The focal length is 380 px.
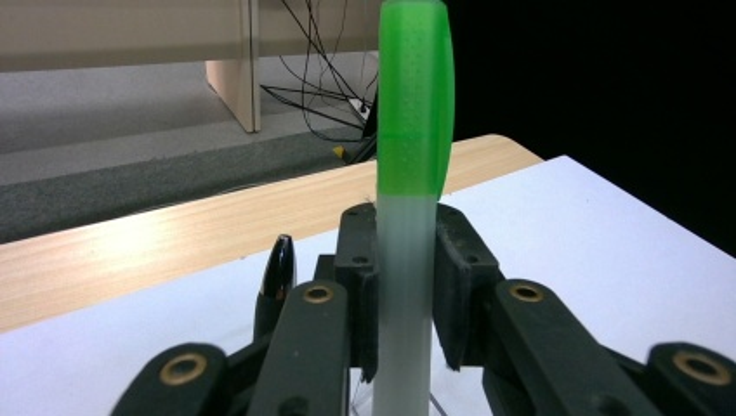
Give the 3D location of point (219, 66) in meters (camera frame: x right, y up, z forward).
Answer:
(-0.682, 0.653, 1.726)

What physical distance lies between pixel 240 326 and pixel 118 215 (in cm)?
119.8

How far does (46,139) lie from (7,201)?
36.1cm

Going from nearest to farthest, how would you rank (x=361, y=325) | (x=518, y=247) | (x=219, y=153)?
(x=361, y=325) → (x=518, y=247) → (x=219, y=153)

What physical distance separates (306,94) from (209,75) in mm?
491

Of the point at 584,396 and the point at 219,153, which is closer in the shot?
the point at 584,396

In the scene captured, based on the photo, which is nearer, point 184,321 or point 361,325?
point 361,325

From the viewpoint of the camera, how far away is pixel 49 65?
1131mm

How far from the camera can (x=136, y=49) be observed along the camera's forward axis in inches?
48.66

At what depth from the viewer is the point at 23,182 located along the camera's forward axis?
4.020 feet

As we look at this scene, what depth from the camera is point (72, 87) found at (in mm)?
1731

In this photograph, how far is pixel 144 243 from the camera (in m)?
0.288

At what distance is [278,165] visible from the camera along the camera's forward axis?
151.3cm

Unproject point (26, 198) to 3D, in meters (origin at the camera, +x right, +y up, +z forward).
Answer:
(-1.074, 0.032, 1.178)

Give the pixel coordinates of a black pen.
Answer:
[278, 271]

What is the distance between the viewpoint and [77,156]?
1363 mm

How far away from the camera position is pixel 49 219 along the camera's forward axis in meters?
1.132

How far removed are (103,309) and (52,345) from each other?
0.028 meters
